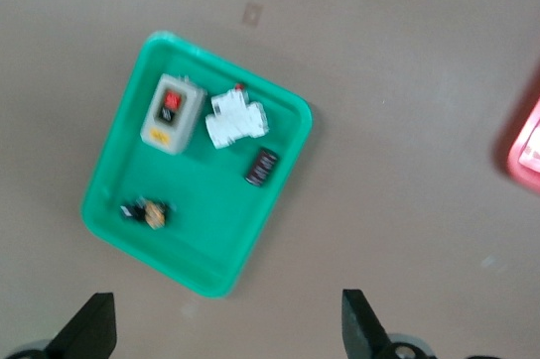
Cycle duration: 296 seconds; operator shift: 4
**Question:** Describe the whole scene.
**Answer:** A green tray sits on a plain greyish-brown surface, holding a light grey box with a red switch, some white parts, a small black item and a small dark and tan object. Part of a pinkish-red container shows at the right edge. Black gripper fingers are visible along the bottom.

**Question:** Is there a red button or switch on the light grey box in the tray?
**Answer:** Yes, there is.

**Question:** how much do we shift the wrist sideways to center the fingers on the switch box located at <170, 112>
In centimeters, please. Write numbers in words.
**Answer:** left eleven centimetres

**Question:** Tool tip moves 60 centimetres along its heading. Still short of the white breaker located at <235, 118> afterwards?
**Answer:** nope

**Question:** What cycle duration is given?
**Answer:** The cycle duration is 296 seconds.

